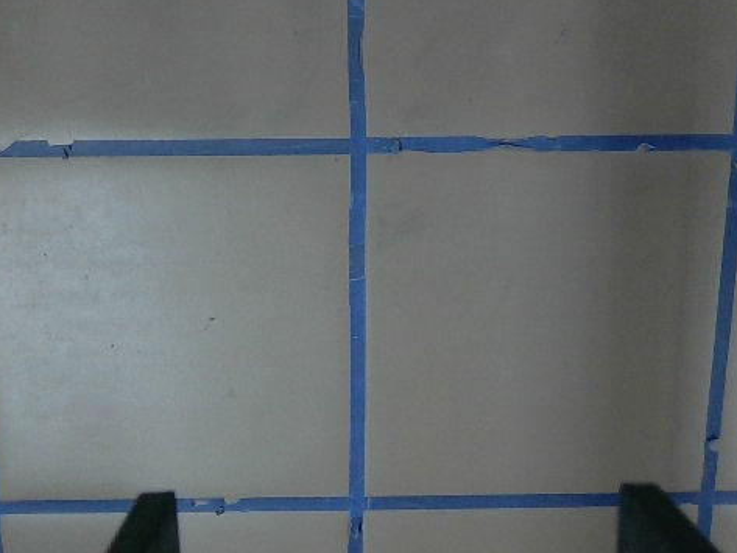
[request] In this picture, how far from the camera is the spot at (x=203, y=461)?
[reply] Roughly 48.6 cm from the viewpoint.
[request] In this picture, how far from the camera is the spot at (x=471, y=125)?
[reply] Roughly 44.5 cm from the viewpoint.
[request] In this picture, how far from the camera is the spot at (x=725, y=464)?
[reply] Roughly 50.5 cm from the viewpoint.
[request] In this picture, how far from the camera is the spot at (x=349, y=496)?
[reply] Roughly 49.7 cm from the viewpoint.
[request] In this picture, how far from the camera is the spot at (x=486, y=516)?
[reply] Roughly 50.5 cm from the viewpoint.
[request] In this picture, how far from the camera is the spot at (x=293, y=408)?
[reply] Roughly 48.1 cm from the viewpoint.
